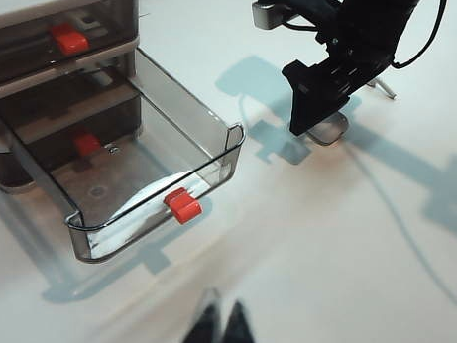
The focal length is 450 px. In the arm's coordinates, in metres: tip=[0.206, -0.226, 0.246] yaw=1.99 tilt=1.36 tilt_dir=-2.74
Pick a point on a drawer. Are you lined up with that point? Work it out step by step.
Drawer: pixel (125, 157)
Spot straight below the gripper: below the picture
Error right in the picture ≈ -0.098 m
Error up in the picture ≈ 0.246 m
Picture right, in the arm's axes = (cos(yaw), sin(yaw)) = (cos(1.99), sin(1.99)) = (-0.407, 0.913)
Picture up, in the arm's axes = (-sin(yaw), cos(yaw)) = (-0.913, -0.407)
Move = error right × picture right + error up × picture up = -0.098 × (-0.407, 0.913) + 0.246 × (-0.913, -0.407) = (-0.185, -0.190) m
Goal = tip + move = (0.206, -0.226) + (-0.185, -0.190) = (0.021, -0.416) m
Distance to move = √((-0.185)² + (-0.190)²) = 0.265 m
Lined up (within 0.02 m)? 0.265 ≥ 0.02, so no
